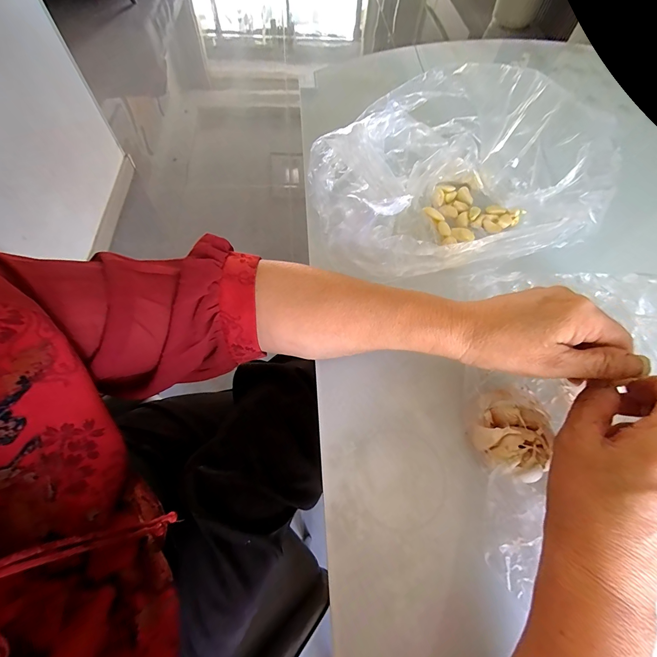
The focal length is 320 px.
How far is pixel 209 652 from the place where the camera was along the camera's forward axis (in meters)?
0.307

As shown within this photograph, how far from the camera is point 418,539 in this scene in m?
0.224

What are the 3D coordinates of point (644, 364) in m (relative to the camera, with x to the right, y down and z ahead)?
(0.188, 0.021, 0.189)

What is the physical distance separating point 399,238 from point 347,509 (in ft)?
0.727

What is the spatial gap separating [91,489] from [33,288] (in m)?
0.134

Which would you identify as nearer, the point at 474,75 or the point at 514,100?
the point at 514,100

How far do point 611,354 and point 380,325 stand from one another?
0.461 ft

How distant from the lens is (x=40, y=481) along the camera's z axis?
190mm

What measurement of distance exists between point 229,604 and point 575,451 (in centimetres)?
35.0

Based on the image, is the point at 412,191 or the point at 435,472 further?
the point at 412,191

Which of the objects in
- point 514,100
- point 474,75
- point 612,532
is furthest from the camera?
point 474,75

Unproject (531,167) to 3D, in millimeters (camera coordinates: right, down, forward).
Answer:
(211, -167, 331)

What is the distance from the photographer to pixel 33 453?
187 mm

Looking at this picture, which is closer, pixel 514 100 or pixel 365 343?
pixel 365 343

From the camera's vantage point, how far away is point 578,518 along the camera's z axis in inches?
6.76

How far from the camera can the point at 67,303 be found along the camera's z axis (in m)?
0.194

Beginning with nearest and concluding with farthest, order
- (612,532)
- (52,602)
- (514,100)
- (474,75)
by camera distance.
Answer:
(612,532)
(52,602)
(514,100)
(474,75)

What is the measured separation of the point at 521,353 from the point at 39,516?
307mm

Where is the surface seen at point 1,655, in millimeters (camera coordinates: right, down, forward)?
(-146, 146, 142)

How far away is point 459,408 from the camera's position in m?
0.261

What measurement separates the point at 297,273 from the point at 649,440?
23.7 centimetres

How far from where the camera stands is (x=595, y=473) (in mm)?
173

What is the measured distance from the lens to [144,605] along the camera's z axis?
0.251 m
